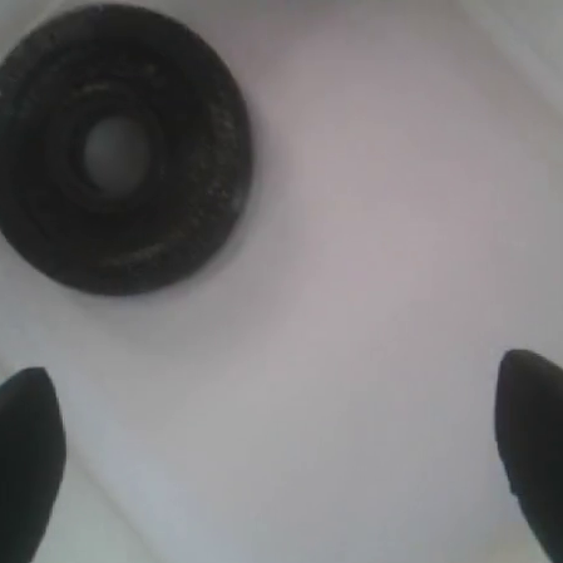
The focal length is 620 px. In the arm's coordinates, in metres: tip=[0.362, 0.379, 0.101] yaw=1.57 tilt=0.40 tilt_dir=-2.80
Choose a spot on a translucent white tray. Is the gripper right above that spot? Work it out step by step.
Translucent white tray: pixel (366, 315)
Where the gripper would land: (294, 375)
Offset right in the picture ≈ 0.024 m
Offset up in the picture ≈ 0.020 m
Picture right, in the arm's axes = (cos(yaw), sin(yaw)) = (cos(1.57), sin(1.57)) = (0.001, 1.000)
Picture up, in the arm's axes = (-sin(yaw), cos(yaw)) = (-1.000, 0.001)
Move = offset right · picture right + offset up · picture up = 0.024 · (0.001, 1.000) + 0.020 · (-1.000, 0.001) = (-0.020, 0.024) m
Goal = tip + move = (0.362, 0.379) + (-0.020, 0.024) = (0.342, 0.403) m
Length of the move = √((-0.020)² + 0.024²) = 0.031 m
Lined up (within 0.02 m)? 0.031 ≥ 0.02, so no
